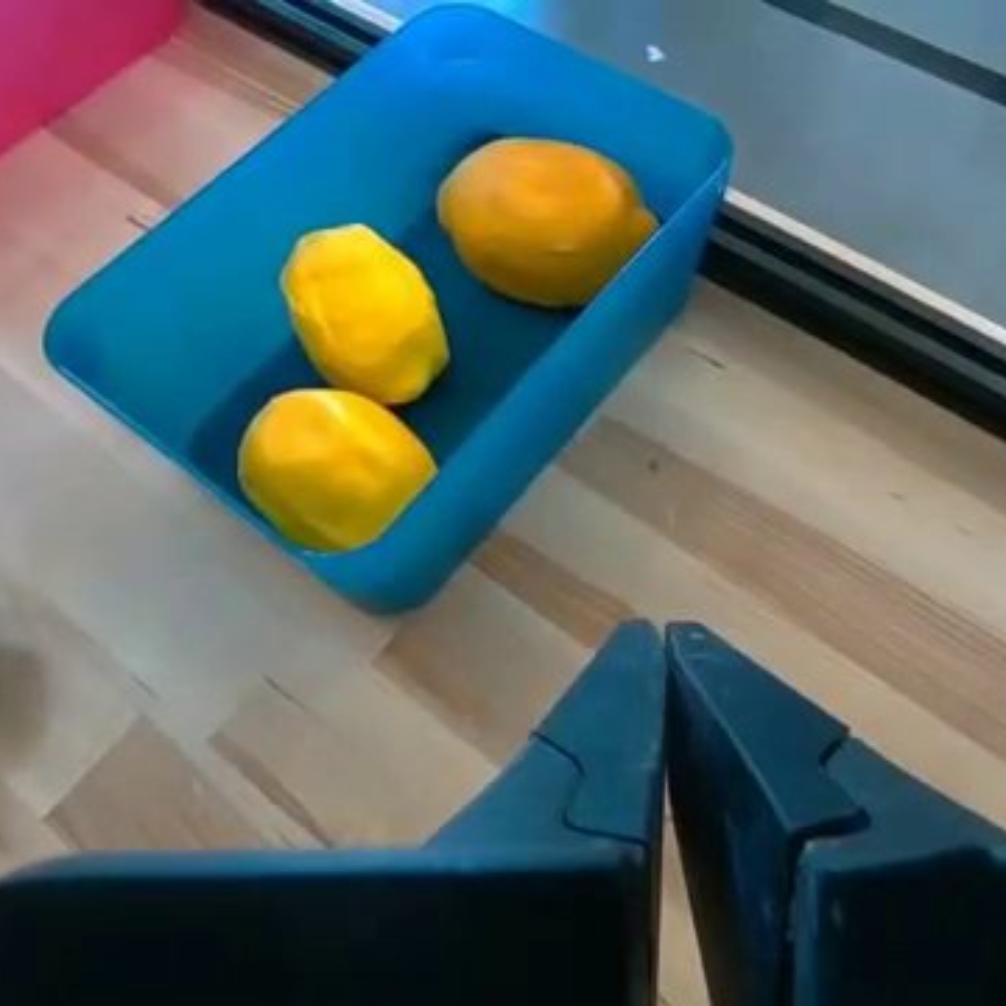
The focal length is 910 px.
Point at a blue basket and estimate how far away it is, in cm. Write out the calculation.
Position in the image: (171, 339)
Edge pixels: (213, 491), (584, 58)
Apparent size = √((584 - 213)² + (491 - 58)²) = 570 px
Actual size ≈ 18.9 cm
Distance from the camera = focal length · actual size / apparent size = 910 · 18.9 / 570 = 30.2 cm
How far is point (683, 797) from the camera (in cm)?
8.9
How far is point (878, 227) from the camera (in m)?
1.492
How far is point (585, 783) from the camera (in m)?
0.065
